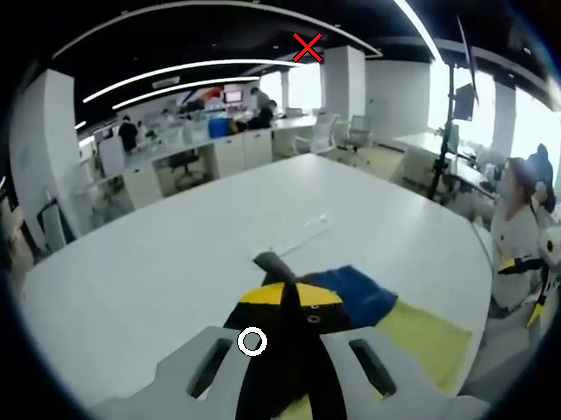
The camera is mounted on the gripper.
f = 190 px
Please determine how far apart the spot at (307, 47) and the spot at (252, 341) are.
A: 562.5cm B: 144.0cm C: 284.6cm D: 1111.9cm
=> A
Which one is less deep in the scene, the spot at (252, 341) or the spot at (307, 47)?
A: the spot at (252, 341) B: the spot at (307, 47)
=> A
